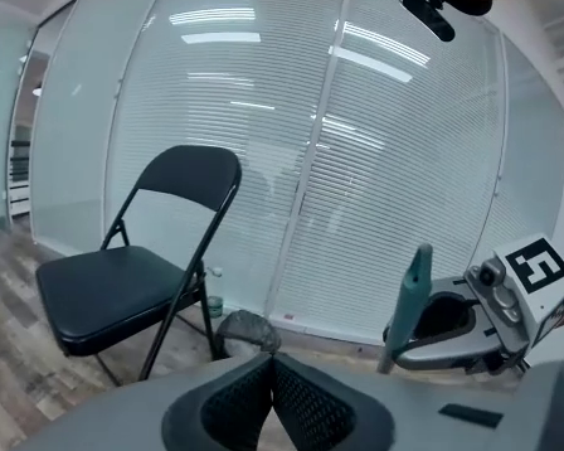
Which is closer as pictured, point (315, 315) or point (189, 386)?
point (189, 386)

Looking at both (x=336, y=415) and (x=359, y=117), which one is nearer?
(x=336, y=415)

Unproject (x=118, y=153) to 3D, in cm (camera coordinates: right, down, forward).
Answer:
(-89.7, -44.8, 85.8)

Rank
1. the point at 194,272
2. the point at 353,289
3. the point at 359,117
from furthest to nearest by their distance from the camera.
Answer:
1. the point at 353,289
2. the point at 359,117
3. the point at 194,272

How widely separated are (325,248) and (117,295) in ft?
2.739

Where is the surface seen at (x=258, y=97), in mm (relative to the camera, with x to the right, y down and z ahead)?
(-98, -588, 811)

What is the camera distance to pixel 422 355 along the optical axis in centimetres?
12.0

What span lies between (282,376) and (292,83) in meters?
1.020

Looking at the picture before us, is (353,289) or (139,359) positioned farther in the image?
(353,289)

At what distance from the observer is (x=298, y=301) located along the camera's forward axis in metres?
0.959

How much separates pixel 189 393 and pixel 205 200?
1.638 ft

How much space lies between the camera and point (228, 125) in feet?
2.737

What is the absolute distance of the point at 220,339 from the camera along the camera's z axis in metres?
0.679

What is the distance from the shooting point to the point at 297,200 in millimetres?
876

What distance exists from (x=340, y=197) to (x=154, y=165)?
2.575ft

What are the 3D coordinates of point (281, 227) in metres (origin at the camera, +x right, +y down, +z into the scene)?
(-0.003, 0.008, 0.903)

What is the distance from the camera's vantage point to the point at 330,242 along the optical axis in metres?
0.910

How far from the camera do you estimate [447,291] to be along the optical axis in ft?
0.532

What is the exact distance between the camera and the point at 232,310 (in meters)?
0.947

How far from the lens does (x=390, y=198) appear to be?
865 millimetres

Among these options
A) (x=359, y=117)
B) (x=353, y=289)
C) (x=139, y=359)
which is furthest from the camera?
(x=353, y=289)

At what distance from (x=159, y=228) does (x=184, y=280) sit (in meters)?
0.689

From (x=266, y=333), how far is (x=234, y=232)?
0.503m
